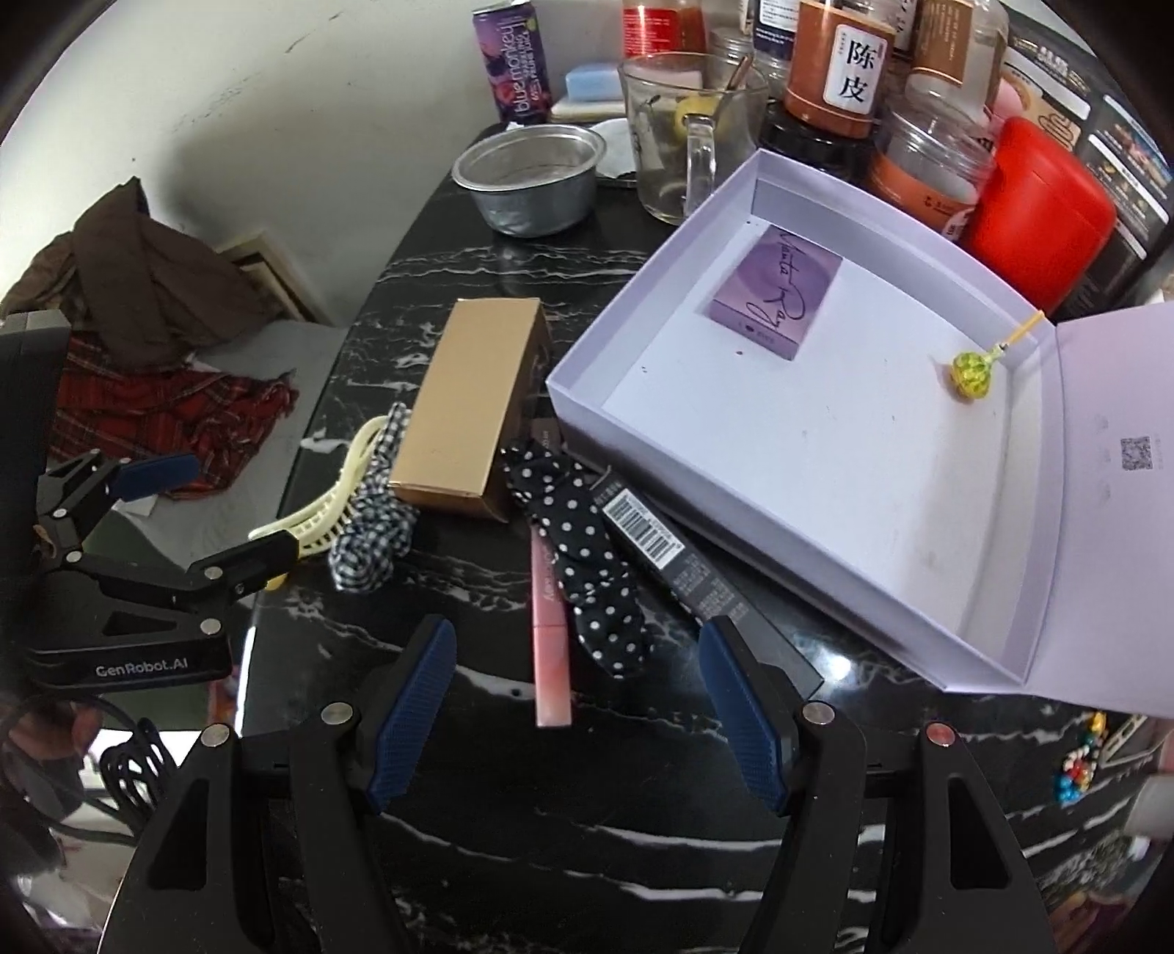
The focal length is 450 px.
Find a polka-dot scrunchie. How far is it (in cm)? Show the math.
Position in the image: (587, 565)
Endpoints: (531, 440), (634, 677)
Size in pixels = √((634 − 531)² + (677 − 440)²) = 258 px
Physical size ≈ 9.7 cm
Distance = focal length × physical size ÷ size in pixels = 450 × 9.7 ÷ 258 = 16.9 cm
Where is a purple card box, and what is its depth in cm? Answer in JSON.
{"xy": [777, 293], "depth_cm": 20.3}
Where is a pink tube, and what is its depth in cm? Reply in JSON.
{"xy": [551, 630], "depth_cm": 17.1}
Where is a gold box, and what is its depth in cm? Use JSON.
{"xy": [469, 410], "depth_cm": 17.9}
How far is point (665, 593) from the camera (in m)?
0.183
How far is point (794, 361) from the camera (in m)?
0.206
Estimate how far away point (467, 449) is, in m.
0.173
